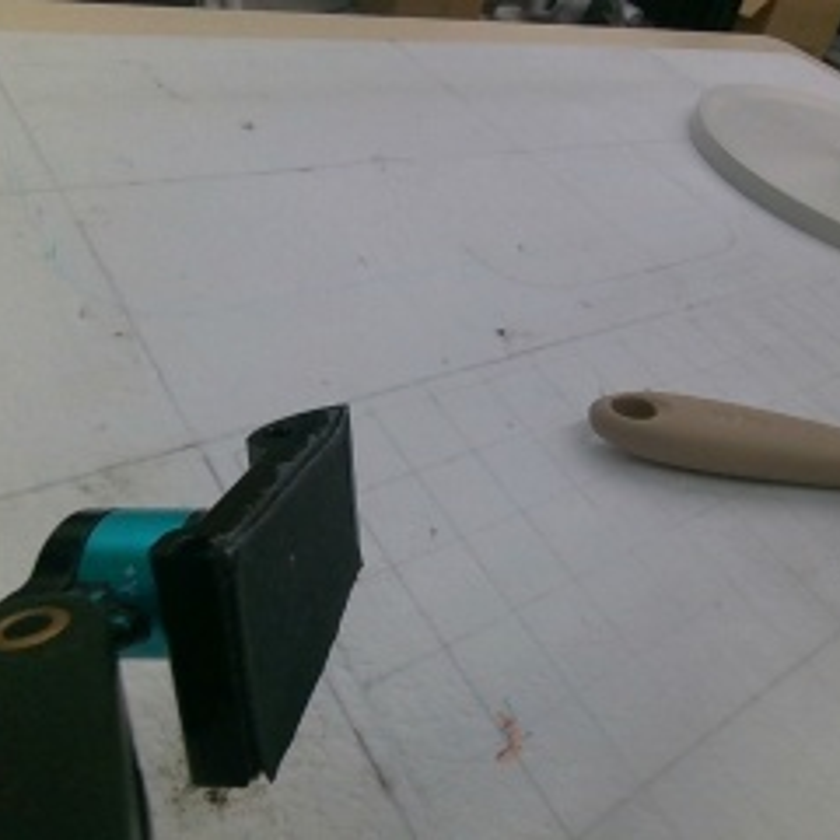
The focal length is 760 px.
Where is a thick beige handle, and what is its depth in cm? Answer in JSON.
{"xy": [708, 435], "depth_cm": 22.4}
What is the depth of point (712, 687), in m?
0.181
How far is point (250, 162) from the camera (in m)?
0.298
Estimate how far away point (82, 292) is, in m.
0.223
